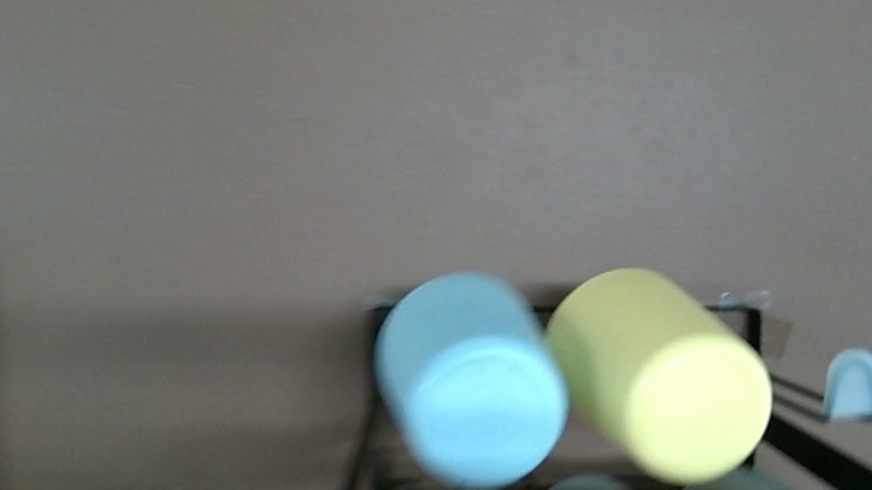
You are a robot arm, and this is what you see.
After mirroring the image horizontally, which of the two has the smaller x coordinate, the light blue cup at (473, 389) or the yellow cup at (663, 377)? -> The yellow cup
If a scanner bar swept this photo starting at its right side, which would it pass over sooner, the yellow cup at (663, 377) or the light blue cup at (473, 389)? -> The yellow cup
